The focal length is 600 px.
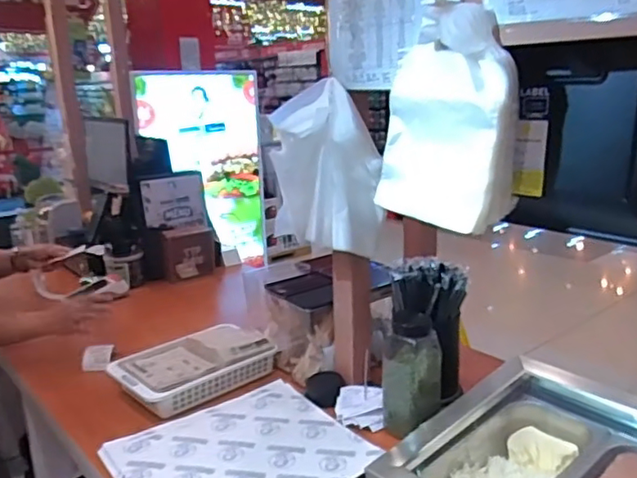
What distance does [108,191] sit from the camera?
2.000 metres

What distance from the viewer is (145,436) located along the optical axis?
1.032 m

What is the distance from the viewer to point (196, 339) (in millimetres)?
1279

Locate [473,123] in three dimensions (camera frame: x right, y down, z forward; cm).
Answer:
(19.9, -14.9, 77.2)

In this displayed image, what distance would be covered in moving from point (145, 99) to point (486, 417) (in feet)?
6.972

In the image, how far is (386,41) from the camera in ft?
2.964

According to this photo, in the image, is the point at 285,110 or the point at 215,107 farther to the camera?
the point at 215,107

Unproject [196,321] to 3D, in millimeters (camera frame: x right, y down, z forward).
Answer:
(-327, 220, 1612)

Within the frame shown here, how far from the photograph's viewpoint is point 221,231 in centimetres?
293.8

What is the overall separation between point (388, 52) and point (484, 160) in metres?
0.250

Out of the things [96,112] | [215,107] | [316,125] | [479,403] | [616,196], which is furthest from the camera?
[215,107]

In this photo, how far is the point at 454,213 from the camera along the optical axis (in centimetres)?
80.9

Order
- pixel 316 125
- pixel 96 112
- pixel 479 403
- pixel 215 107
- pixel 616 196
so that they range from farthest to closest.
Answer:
pixel 215 107 → pixel 96 112 → pixel 479 403 → pixel 316 125 → pixel 616 196

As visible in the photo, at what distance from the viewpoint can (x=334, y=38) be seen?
3.270ft

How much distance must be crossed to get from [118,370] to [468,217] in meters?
0.755

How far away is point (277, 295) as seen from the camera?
1.219 meters

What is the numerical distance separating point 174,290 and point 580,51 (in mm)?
1397

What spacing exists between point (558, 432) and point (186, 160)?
88.05 inches

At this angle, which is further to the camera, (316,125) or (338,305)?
(338,305)

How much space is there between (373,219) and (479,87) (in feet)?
1.133

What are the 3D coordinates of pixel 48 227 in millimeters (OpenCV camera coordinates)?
(-967, -40, 2152)

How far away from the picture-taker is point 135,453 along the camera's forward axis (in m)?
0.980

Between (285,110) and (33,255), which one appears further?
(33,255)
